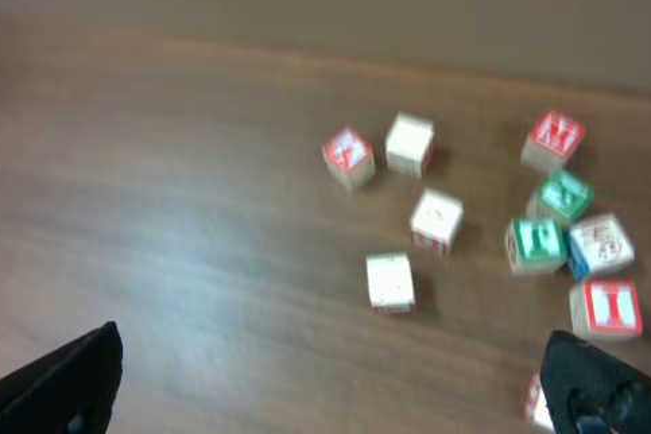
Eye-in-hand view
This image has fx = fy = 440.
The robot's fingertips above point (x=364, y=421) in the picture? Yes.
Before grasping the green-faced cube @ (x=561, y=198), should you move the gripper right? Yes.
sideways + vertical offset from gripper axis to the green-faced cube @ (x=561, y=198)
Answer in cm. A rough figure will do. Shift 16 cm right and 6 cm down.
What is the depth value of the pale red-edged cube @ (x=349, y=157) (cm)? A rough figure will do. I'd estimate 35 cm.
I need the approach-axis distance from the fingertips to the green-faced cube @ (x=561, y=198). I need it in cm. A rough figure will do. Something like 20 cm.
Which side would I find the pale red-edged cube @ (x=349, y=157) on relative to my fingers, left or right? Right for the pale red-edged cube @ (x=349, y=157).
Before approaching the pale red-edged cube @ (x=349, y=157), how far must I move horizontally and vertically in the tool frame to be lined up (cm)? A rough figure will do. Go 1 cm right and 5 cm down.
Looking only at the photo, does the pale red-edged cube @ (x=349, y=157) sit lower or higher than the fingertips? The pale red-edged cube @ (x=349, y=157) is higher in the photo.
